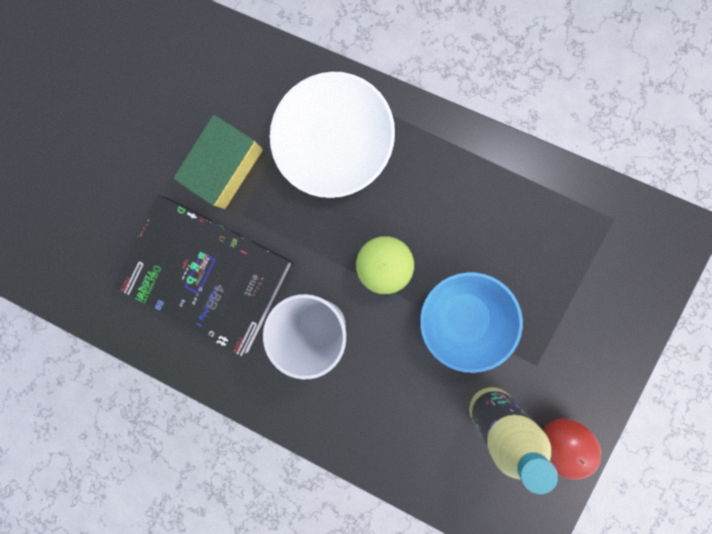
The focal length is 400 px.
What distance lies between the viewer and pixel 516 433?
379 mm

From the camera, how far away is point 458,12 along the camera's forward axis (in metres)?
1.389

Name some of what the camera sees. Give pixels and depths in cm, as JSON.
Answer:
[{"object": "bowl", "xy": [332, 134], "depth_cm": 52.3}, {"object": "sponge", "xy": [218, 163], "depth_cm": 50.4}, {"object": "book", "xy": [203, 275], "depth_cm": 52.2}]

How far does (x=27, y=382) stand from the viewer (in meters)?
1.531

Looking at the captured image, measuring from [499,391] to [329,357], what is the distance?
21.6cm

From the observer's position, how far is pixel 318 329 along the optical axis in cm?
52.4

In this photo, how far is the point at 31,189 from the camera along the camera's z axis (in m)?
0.572

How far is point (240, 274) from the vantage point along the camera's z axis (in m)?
0.517

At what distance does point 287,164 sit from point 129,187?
237 millimetres

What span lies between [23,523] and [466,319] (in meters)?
1.974

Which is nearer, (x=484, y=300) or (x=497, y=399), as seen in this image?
(x=497, y=399)

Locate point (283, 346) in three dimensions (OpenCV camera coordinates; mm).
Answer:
(-85, 93, 466)

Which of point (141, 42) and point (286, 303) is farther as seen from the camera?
point (141, 42)

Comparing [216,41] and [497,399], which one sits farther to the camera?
[216,41]

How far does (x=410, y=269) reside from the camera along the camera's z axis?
468 mm

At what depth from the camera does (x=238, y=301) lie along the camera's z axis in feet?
1.694

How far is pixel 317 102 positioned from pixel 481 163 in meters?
0.226

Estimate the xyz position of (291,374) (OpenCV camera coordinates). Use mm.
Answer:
(-70, 116, 429)
